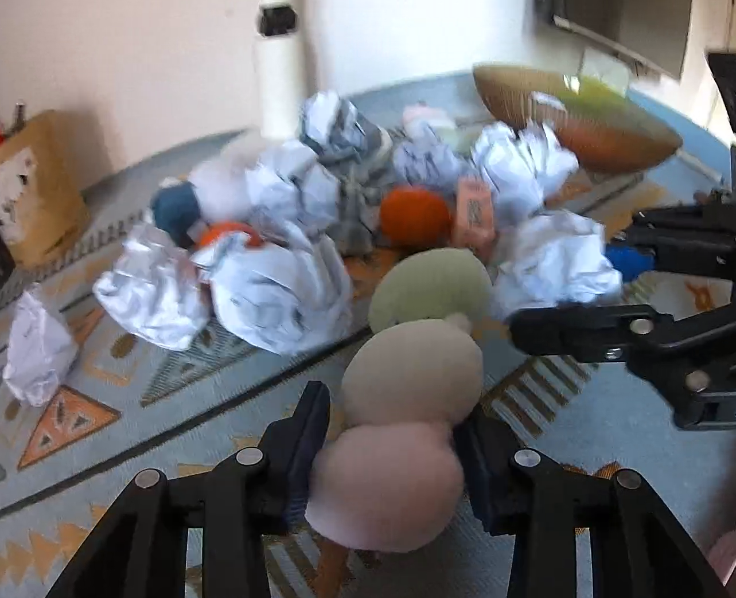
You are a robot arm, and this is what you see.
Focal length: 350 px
the depth at the soft plush toy at (x=408, y=376)?
[a] 151 mm [b] 95 mm [c] 240 mm
b
Distance of the patterned tabletop at (x=104, y=468) from the lens?
[a] 243 mm [b] 112 mm [c] 357 mm [d] 165 mm
b
I need to know: is the point at (x=562, y=406) over 200 mm from the camera?
[a] No [b] Yes
a
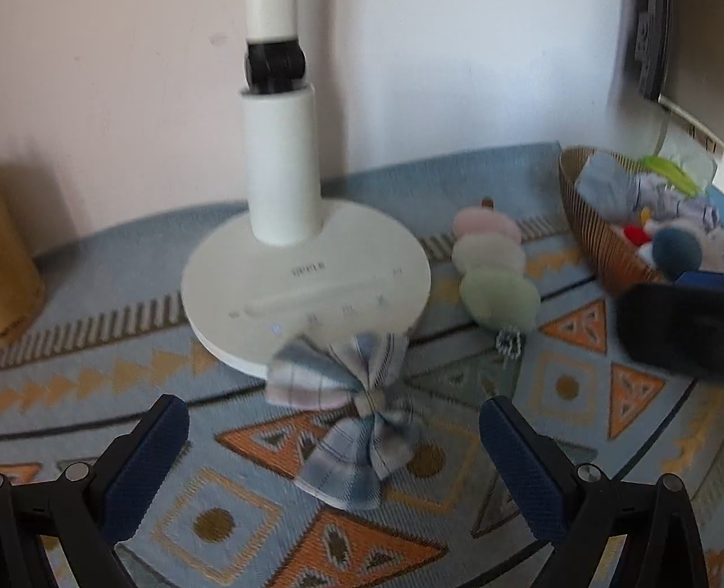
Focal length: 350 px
the depth at the patterned mat at (x=231, y=520)?
[a] 108 mm [b] 214 mm [c] 55 mm [d] 28 mm
a
Distance of the point at (x=301, y=517) from the lens?
[a] 210 mm [b] 112 mm
b
I need to know: is the point at (x=422, y=563) over 240 mm from the camera?
[a] Yes [b] No
b
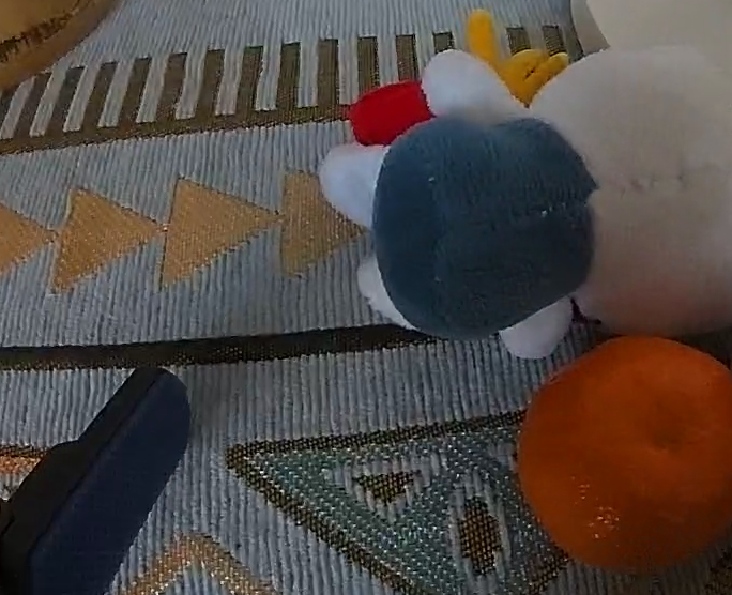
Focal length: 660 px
the depth at the patterned cloth at (x=273, y=133)?
[a] 319 mm [b] 151 mm [c] 219 mm [d] 104 mm
b
Distance of the point at (x=216, y=21) from the lens?
[a] 309 mm [b] 171 mm [c] 559 mm [d] 1011 mm
b
I need to know: is the point at (x=524, y=143) over 66 mm from the camera?
[a] No [b] Yes
b
